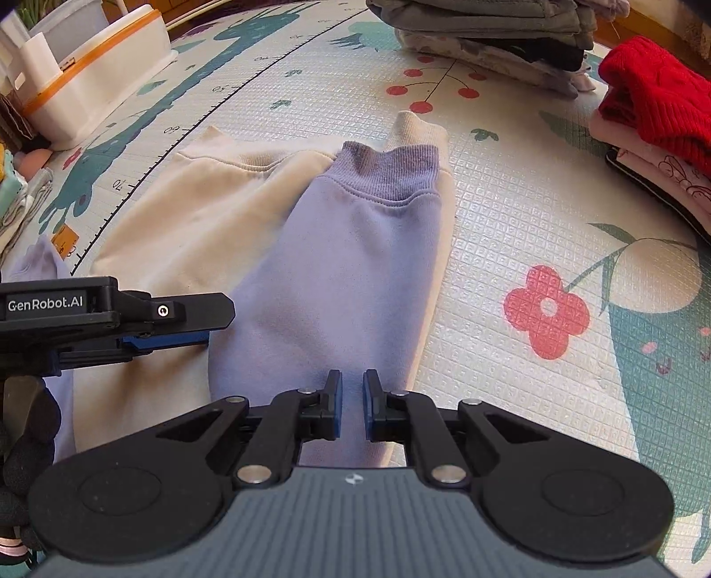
Operator: please estimate depth for the patterned play mat at column 511, row 214
Say it as you would aloud.
Robot: twenty-one centimetres
